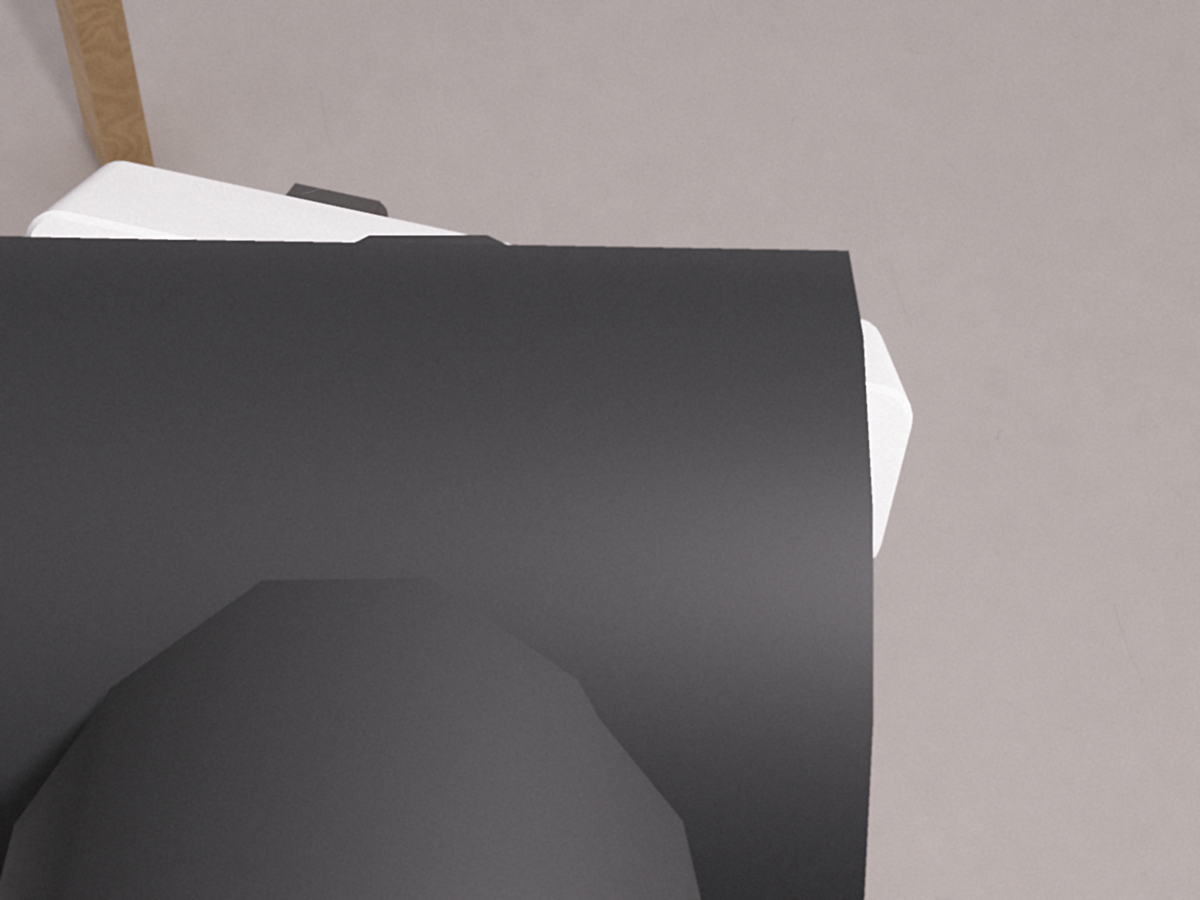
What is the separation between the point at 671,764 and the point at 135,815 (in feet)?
0.177

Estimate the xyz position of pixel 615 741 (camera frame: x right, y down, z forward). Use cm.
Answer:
(0.2, 2.9, 25.7)

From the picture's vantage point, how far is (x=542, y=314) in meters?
0.276

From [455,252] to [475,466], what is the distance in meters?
0.036

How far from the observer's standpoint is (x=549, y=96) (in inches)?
90.19

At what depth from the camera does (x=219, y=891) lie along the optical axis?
0.226m

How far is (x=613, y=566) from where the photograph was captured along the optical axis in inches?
10.21

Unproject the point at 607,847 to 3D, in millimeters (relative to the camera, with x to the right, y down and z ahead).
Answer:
(1, 38, 244)

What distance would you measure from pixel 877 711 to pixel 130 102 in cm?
79.9

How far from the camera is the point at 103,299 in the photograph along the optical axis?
0.278 metres

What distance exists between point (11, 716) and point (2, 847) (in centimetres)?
1.4

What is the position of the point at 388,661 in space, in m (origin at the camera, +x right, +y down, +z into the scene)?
(-0.020, 0.020, 0.249)

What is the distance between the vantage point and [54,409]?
10.49 inches

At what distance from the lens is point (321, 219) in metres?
0.457

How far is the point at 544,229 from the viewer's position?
7.221 ft

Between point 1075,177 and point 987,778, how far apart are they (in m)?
0.603

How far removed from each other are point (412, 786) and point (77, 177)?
2059 millimetres

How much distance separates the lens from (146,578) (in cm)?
25.9
